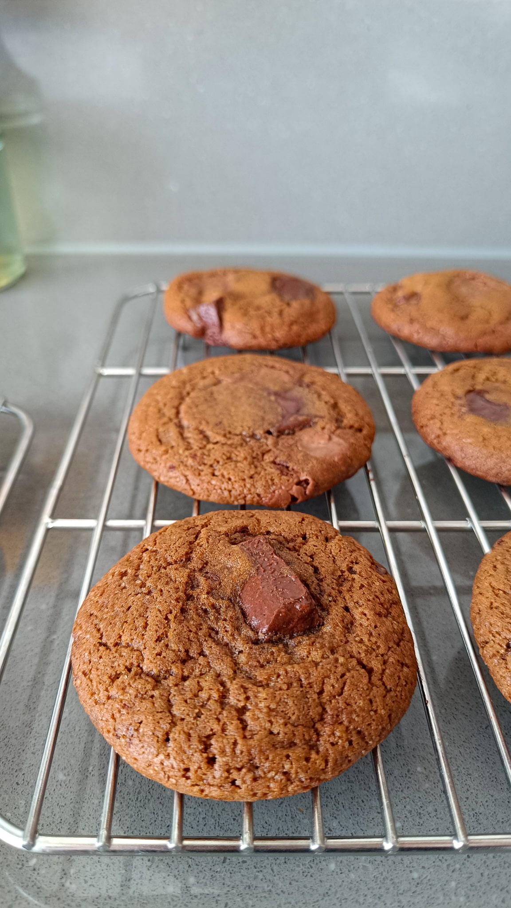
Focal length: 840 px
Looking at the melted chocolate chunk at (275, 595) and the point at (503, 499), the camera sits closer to the melted chocolate chunk at (275, 595).
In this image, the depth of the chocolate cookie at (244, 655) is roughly eight inches.
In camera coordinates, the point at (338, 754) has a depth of seven inches.
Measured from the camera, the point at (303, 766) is seven inches away.
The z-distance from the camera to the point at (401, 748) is eight inches.
